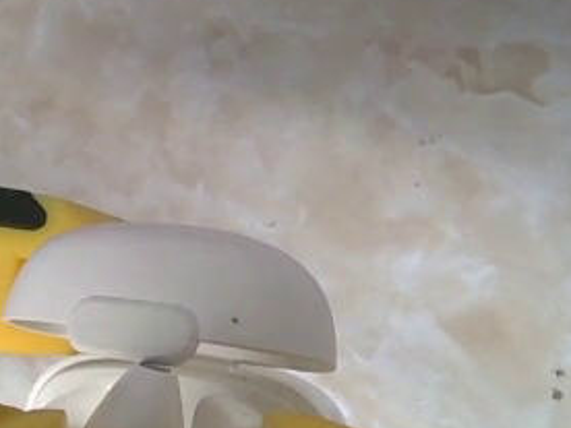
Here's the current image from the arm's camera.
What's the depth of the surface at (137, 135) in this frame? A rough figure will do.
around 44 cm
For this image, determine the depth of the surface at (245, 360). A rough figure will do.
around 11 cm
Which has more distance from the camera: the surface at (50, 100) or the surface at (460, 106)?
the surface at (50, 100)
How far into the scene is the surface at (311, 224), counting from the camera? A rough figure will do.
around 40 cm
